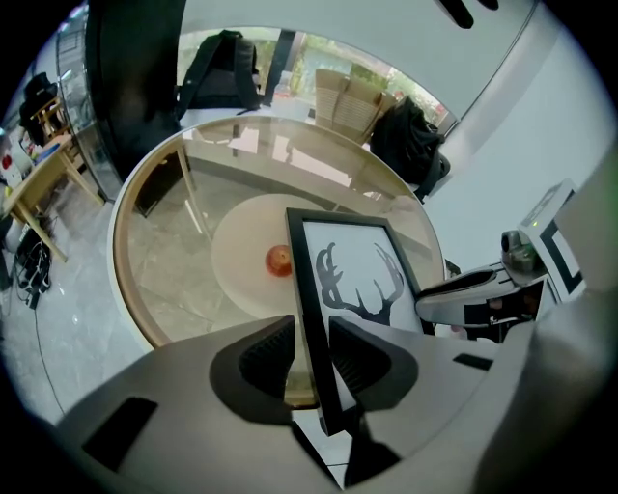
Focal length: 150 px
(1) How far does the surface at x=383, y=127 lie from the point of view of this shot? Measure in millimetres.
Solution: 423 mm
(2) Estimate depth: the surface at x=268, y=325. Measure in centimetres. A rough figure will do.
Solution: 8 cm
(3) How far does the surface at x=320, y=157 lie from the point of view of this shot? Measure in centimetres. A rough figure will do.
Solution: 47 cm
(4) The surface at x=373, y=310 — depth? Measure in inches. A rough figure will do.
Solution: 5 in
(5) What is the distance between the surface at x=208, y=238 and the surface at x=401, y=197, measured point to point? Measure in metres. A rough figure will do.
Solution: 0.73 m
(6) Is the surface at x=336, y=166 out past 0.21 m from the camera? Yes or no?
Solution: yes
